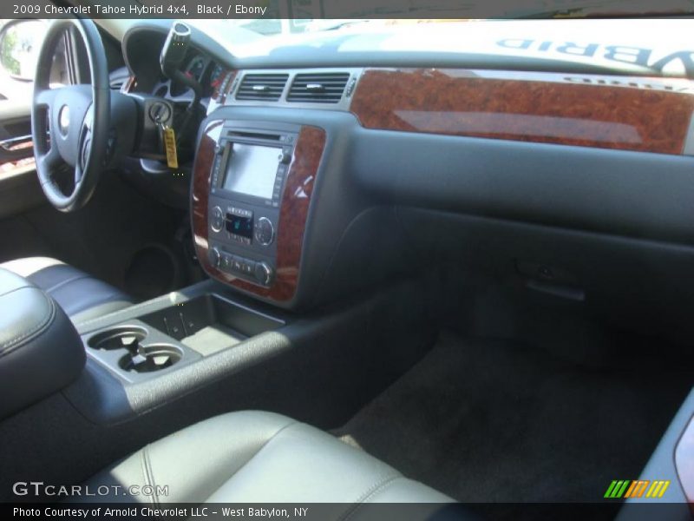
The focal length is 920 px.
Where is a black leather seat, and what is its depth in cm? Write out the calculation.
Position in the image: (262, 468)
Endpoints: (88, 481), (449, 499)
Size in the image = sqrt((449 - 88)^2 + (499 - 481)^2) = 361 px
Physical size ≈ 47.6 cm
Distance = focal length * physical size / size in the image = 920 * 47.6 / 361 = 121.3 cm
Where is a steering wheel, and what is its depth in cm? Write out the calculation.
Position in the image: (71, 120)
Endpoints: (68, 210), (75, 19)
Size in the image = sqrt((75 - 68)^2 + (210 - 19)^2) = 191 px
Physical size ≈ 35.1 cm
Distance = focal length * physical size / size in the image = 920 * 35.1 / 191 = 169.1 cm
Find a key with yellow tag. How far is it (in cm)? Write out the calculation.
Position in the image: (170, 147)
Endpoints: (166, 126), (173, 168)
Size in the image = sqrt((173 - 166)^2 + (168 - 126)^2) = 43 px
Physical size ≈ 8.2 cm
Distance = focal length * physical size / size in the image = 920 * 8.2 / 43 = 175.4 cm
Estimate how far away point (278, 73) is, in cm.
161.1
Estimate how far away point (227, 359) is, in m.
1.422
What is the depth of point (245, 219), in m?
1.597
